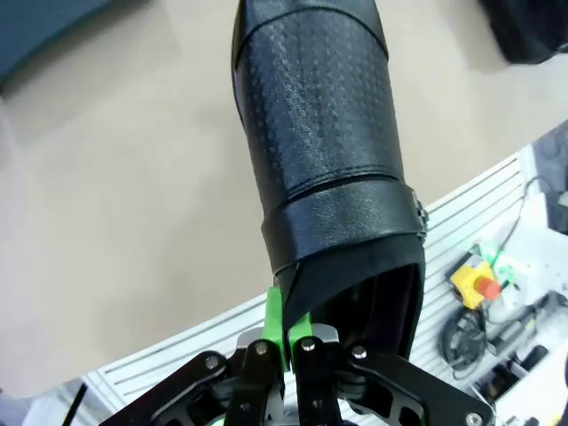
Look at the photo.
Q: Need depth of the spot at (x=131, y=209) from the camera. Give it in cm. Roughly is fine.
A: 31 centimetres
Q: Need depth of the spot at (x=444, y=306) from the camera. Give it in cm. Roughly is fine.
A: 60 centimetres
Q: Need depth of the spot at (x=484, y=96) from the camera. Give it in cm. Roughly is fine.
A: 37 centimetres
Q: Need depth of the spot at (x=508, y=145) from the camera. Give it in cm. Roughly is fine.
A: 39 centimetres
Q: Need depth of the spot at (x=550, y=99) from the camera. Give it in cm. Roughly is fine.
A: 40 centimetres
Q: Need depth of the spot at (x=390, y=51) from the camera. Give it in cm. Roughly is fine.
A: 33 centimetres
